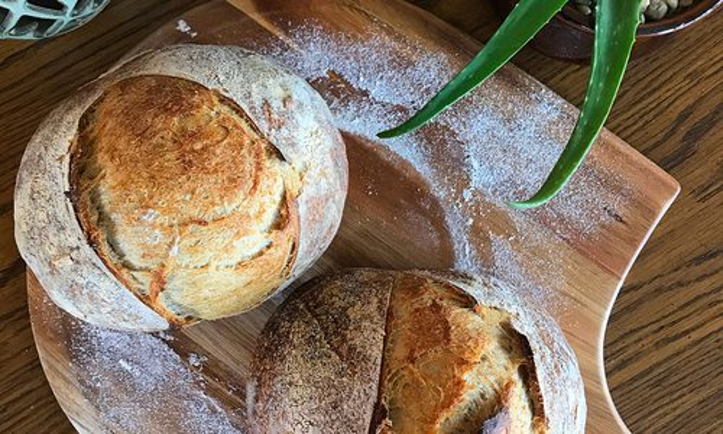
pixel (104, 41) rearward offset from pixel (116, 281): 14.3 cm
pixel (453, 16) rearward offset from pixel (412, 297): 14.0 cm
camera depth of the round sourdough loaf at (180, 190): 89.6 cm
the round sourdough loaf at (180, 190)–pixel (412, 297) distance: 16.2 cm
